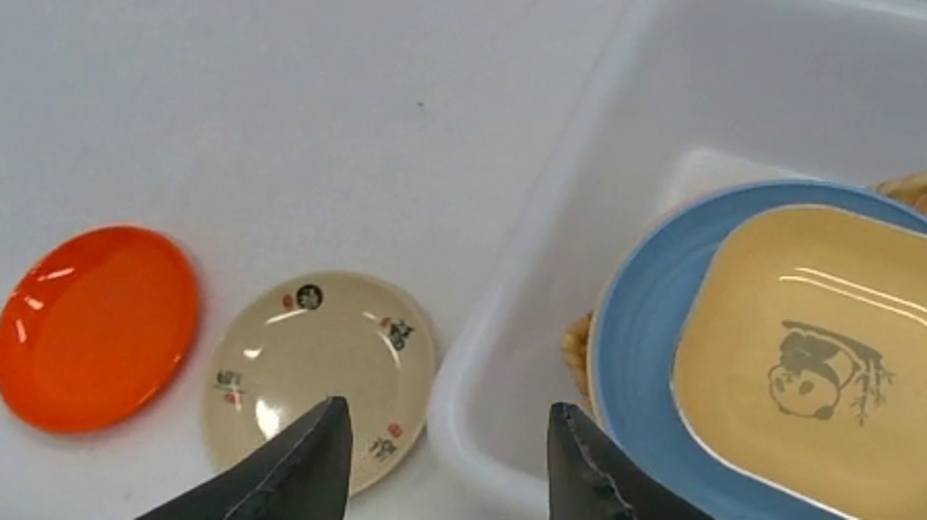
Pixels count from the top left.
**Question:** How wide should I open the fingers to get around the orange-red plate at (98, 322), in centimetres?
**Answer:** Roughly 15.1 cm

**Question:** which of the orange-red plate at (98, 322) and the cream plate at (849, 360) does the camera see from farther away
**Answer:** The orange-red plate

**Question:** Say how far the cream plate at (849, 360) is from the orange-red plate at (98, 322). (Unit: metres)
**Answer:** Roughly 0.472 m

